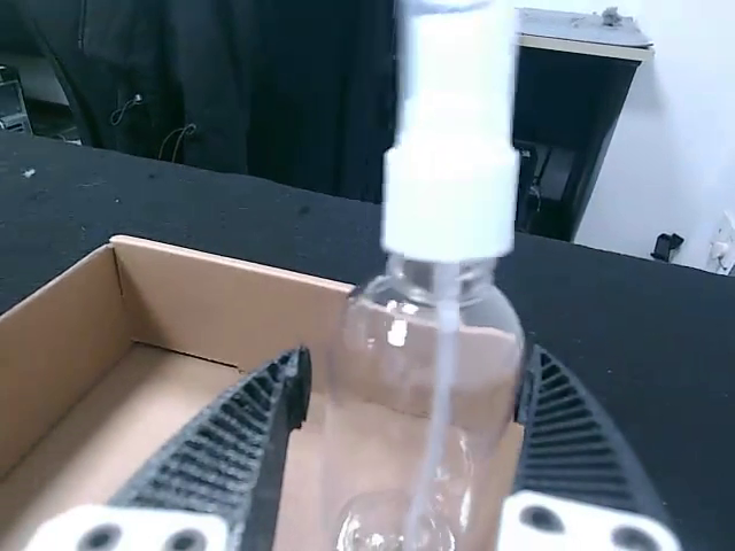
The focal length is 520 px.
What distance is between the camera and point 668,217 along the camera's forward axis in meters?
1.392

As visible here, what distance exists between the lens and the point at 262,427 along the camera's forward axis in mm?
95

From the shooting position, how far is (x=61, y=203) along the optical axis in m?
0.292

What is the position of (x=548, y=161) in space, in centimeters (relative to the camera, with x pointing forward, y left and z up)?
(149.9, -54.0, 30.9)

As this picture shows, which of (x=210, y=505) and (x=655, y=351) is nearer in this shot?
(x=210, y=505)

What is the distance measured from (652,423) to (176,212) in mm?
249

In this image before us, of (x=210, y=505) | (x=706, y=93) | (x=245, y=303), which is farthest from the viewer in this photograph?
(x=706, y=93)

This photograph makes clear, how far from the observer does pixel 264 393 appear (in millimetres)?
103

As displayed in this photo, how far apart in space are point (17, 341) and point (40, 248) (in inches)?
4.59

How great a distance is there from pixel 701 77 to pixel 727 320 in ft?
4.190

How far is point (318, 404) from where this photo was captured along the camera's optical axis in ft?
0.647

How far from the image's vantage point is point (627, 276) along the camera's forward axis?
0.271m

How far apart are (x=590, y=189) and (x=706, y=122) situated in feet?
1.032

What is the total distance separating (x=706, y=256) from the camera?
48.17 inches

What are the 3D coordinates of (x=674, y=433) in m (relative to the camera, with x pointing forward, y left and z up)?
(0.194, -0.117, -0.061)

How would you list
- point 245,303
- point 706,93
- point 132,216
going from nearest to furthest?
point 245,303 → point 132,216 → point 706,93

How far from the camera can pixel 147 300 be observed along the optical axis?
201 mm

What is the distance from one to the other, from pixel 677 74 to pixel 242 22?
1.174m

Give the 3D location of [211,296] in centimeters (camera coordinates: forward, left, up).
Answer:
(18.9, 5.4, -1.0)

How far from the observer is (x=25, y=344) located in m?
0.163

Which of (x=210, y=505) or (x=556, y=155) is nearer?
(x=210, y=505)

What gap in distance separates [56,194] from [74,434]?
17.3cm

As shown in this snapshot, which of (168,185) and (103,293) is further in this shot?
(168,185)
